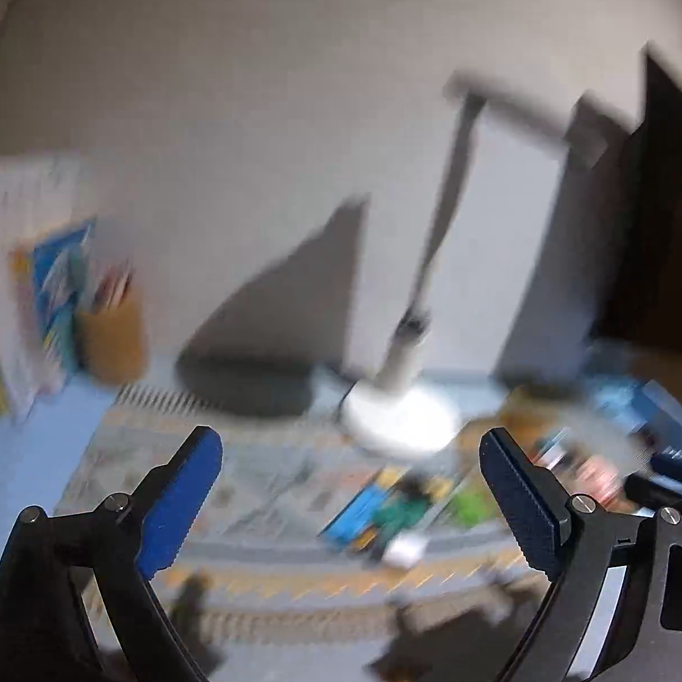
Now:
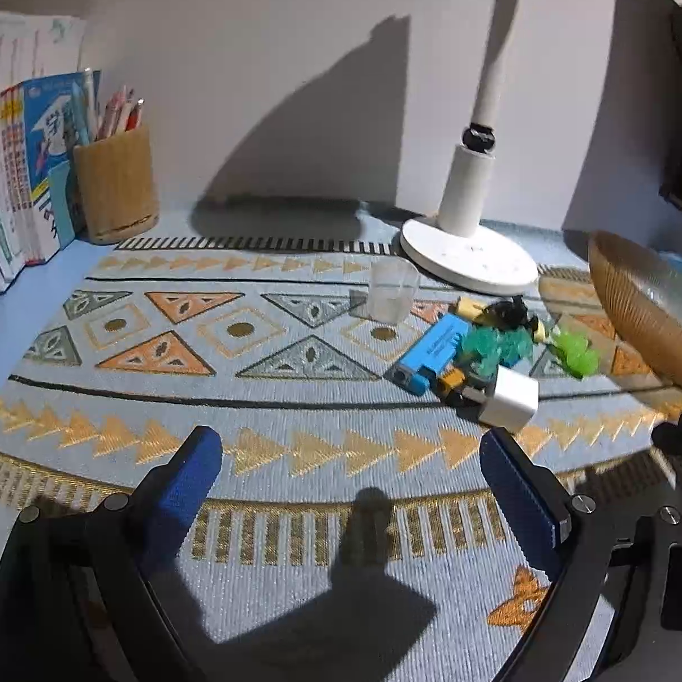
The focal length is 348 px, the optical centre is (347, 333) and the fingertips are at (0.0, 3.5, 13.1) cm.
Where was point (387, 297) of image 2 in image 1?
[328, 467]
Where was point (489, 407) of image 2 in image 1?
[385, 559]
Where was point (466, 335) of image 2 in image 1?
[381, 502]
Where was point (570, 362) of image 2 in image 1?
[465, 514]
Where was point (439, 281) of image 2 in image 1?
[371, 447]
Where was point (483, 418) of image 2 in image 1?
[383, 564]
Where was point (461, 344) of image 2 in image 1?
[377, 510]
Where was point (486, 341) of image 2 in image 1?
[394, 508]
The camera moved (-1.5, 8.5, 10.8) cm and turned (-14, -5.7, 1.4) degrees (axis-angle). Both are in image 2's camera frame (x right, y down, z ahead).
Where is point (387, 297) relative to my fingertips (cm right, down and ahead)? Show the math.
Match in image 1: (328, 467)
Lens distortion: too large to triangulate
Depth by eye ≈ 24.8 cm
Right of the camera = (x - centre x) × depth / focal length = (387 - 347) × 24.8 / 348 = 2.9 cm
Down from the camera = (y - centre y) × depth / focal length = (297 - 333) × 24.8 / 348 = -2.6 cm
Offset = (right, down, depth) - fingertips = (2.9, -2.6, 24.8) - (0.0, 3.5, 13.1) = (2.9, -6.1, 11.7) cm
Between the fingers? no
